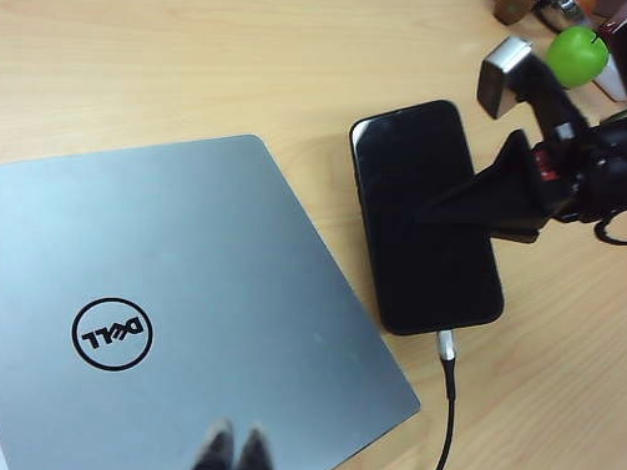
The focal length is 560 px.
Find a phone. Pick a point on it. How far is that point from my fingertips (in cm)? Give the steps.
Where the fingertips would meet: pixel (236, 451), depth ≈ 9.5 cm
Phone: pixel (435, 272), depth ≈ 37.7 cm
Ahead = object depth − fingertip depth = 37.7 − 9.5 = 28.2 cm
Right of the fingertips ≈ 10.5 cm
Down from the fingertips ≈ -0.6 cm
Total distance = √(ahead² + right² + down²) = √(28.2² + 10.5² + (-0.6)²) = 30.1 cm
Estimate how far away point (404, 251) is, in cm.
38.8
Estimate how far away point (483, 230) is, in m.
0.371
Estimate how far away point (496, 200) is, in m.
0.360
